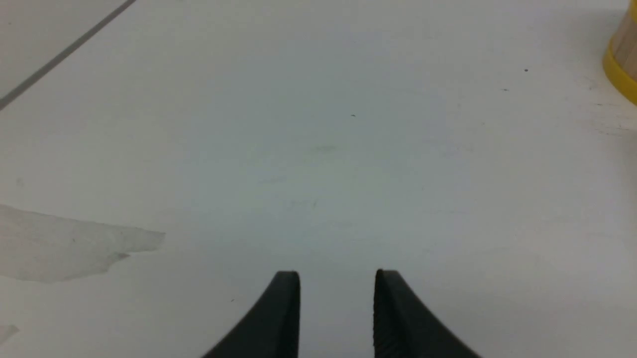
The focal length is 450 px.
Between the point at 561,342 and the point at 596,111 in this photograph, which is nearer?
the point at 561,342

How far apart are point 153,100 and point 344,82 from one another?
17.0 cm

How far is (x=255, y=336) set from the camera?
83 millimetres

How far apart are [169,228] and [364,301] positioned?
0.128 metres

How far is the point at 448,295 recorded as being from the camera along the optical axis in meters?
0.255

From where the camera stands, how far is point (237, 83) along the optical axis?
40.8cm

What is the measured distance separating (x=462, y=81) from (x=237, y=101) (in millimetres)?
213

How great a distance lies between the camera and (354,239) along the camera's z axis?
11.07 inches

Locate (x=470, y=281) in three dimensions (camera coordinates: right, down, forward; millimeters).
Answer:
(87, 56, 262)

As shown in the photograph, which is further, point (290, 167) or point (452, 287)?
point (290, 167)

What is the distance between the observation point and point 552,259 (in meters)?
0.277

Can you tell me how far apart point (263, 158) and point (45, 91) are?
0.208m

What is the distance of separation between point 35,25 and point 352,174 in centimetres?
39.2

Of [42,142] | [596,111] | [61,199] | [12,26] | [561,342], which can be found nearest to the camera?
[561,342]

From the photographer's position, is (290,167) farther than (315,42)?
No

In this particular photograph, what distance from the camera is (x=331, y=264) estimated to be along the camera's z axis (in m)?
0.266

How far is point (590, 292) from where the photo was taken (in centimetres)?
26.1

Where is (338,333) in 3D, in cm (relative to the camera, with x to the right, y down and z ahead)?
(0.9, 7.7, 23.4)

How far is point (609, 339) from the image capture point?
0.239m

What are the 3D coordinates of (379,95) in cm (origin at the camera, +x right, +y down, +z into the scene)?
(5.2, -8.1, 40.5)

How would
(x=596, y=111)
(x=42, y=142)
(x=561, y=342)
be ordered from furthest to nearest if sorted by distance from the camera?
(x=596, y=111), (x=42, y=142), (x=561, y=342)

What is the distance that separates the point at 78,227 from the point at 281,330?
23.9cm

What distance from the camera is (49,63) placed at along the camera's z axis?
1.387 ft
